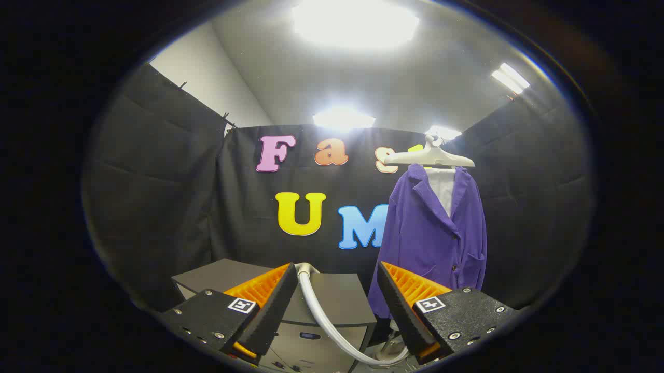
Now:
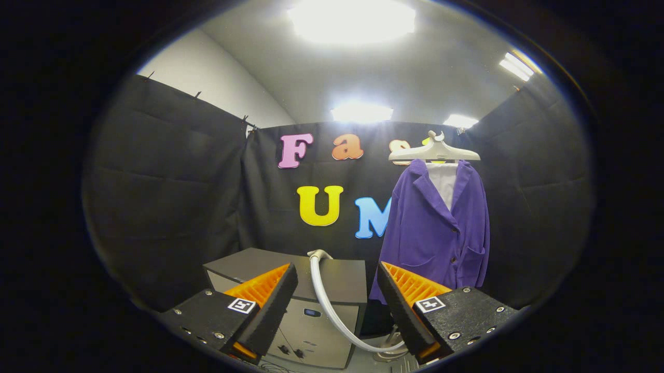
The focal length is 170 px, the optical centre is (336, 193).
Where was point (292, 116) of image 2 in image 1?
[271, 118]
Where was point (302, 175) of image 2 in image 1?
[281, 180]
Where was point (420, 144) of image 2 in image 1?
[405, 152]
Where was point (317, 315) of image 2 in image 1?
[316, 338]
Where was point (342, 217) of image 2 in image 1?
[324, 227]
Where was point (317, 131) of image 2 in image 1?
[299, 134]
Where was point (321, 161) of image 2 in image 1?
[302, 166]
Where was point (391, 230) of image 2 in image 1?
[389, 239]
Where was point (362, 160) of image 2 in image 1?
[346, 167]
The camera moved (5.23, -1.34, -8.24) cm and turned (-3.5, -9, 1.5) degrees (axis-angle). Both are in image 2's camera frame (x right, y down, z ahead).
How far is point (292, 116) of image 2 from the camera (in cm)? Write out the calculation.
Same point in image 1: (271, 118)
Lens distortion: too large to triangulate
Depth ≈ 311.9 cm
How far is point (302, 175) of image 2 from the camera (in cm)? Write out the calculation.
Same point in image 1: (281, 180)
Lens distortion: small
Without the rotation = (281, 180) rotated by (3.5, 9, -1.5) degrees = (309, 171)
Parallax in x = 309 − 302 = 7 px, too small to triangulate
Depth ≈ 120.8 cm
